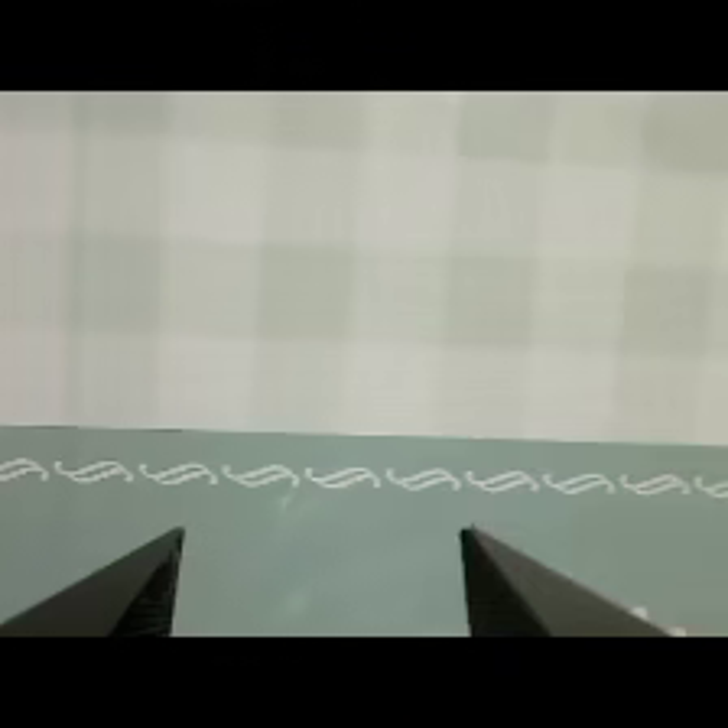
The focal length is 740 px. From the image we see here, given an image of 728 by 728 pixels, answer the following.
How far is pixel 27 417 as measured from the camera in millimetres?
321

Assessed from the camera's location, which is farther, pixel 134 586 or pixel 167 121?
pixel 167 121

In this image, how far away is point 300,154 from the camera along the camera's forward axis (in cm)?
32.1

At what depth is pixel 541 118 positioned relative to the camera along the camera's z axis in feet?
1.073

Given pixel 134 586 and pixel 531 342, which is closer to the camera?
pixel 134 586

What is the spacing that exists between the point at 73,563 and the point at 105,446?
54 mm

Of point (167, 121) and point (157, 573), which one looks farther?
point (167, 121)

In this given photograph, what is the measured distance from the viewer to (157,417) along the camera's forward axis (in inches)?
12.81

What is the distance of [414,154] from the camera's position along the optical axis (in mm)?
325

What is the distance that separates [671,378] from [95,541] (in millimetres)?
270

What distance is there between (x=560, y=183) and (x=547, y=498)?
142 mm

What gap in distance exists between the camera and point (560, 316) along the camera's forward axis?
0.336 metres

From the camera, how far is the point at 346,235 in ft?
1.067

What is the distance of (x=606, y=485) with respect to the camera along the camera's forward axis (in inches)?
13.61

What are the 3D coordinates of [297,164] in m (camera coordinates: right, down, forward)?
(-0.008, -0.104, 0.321)

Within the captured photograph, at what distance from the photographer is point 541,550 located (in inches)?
13.63

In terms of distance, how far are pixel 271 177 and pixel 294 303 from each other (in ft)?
0.181

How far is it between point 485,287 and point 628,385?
81mm

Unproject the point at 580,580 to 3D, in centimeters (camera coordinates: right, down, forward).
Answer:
(12.3, 8.2, 34.8)

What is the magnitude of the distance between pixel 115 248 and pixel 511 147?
0.583 ft

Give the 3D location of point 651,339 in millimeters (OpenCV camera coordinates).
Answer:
(153, -30, 341)
